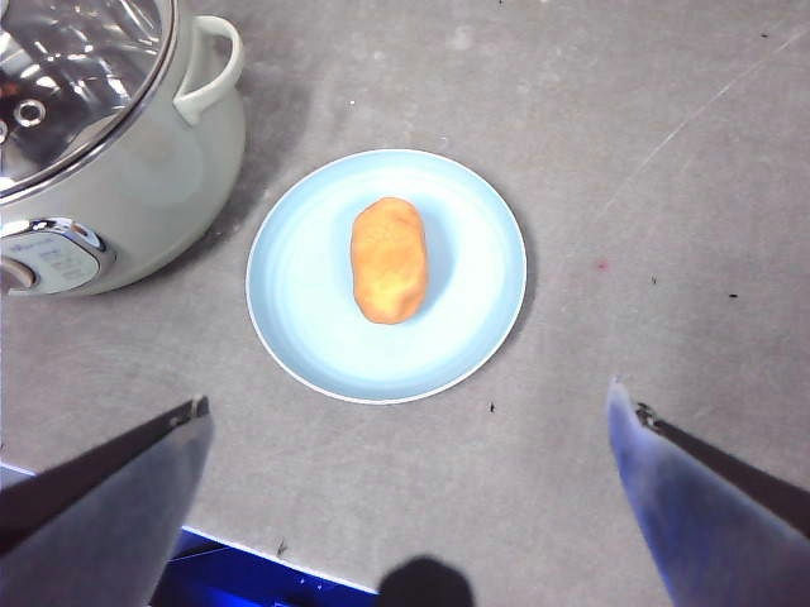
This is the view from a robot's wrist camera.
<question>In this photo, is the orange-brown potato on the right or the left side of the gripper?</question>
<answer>left</answer>
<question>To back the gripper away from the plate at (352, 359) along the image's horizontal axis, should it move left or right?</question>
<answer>right</answer>
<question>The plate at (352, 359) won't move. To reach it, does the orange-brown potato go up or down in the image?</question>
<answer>down</answer>
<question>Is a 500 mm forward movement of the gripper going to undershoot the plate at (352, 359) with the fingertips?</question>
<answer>no</answer>
